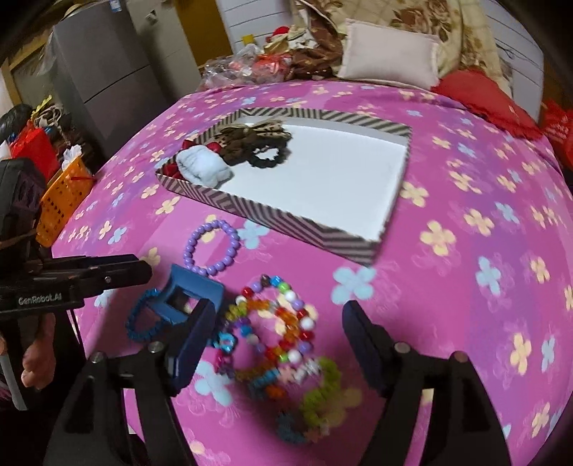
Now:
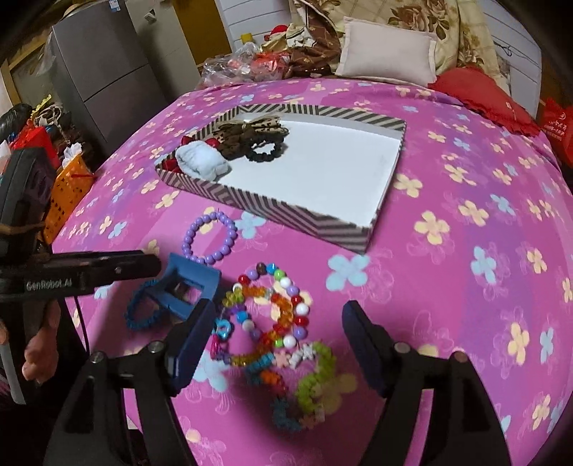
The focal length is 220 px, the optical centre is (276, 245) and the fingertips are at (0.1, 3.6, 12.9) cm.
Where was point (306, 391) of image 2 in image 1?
[310, 405]
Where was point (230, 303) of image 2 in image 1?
[233, 317]
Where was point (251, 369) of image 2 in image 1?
[255, 383]
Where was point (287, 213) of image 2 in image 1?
[291, 224]
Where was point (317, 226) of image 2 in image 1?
[323, 237]
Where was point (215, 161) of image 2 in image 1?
[217, 167]
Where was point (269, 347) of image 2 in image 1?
[274, 362]
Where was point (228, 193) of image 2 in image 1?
[230, 201]
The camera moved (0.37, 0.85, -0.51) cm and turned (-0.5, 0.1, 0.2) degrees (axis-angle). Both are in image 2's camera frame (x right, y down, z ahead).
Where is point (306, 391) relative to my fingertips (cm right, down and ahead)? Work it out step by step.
In image 1: (310, 405)
Lens distortion: too large to triangulate
Estimated depth ≈ 12.5 cm
Right of the camera ≈ 2.0 cm
Down from the camera ≈ 10.0 cm
Offset = (right, down, depth) − fingertips = (2.0, 10.0, 12.5) − (0.1, 3.6, 12.9) = (1.9, 6.4, -0.4) cm
Would closing now pinch that exact spot? no
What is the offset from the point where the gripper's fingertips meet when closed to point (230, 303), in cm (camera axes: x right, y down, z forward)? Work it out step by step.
In image 1: (233, 317)
Lens distortion: too large to triangulate
Estimated depth ≈ 17.0 cm
Right of the camera ≈ -3.7 cm
Down from the camera ≈ 4.7 cm
Offset = (right, down, depth) − fingertips = (-3.7, 4.7, 17.0) − (0.1, 3.6, 12.9) = (-3.8, 1.1, 4.1) cm
Would closing now pinch that exact spot? no
